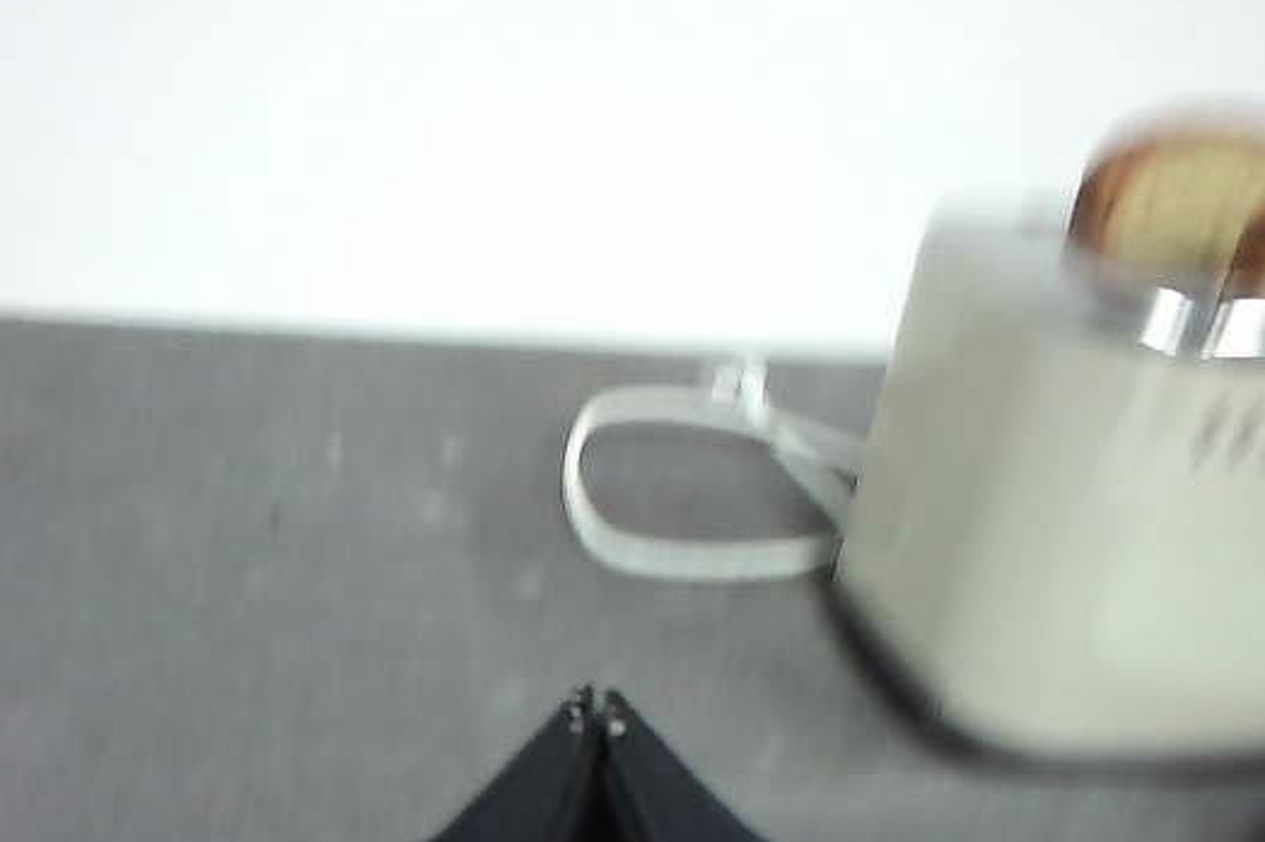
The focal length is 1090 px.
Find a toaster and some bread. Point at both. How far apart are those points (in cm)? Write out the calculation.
Toaster: at (1094, 553), depth ≈ 37.1 cm
Bread: at (1164, 203), depth ≈ 42.8 cm
Difference in the image plane ≈ 14.4 cm
Depth difference = 42.8 - 37.1 = 5.7 cm
Straight-line distance = √(difference in the image plane² + depth difference²) = √(14.4² + 5.7²) = 15.5 cm
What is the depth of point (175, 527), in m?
0.514
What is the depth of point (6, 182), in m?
0.687
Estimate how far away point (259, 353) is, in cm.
73.3
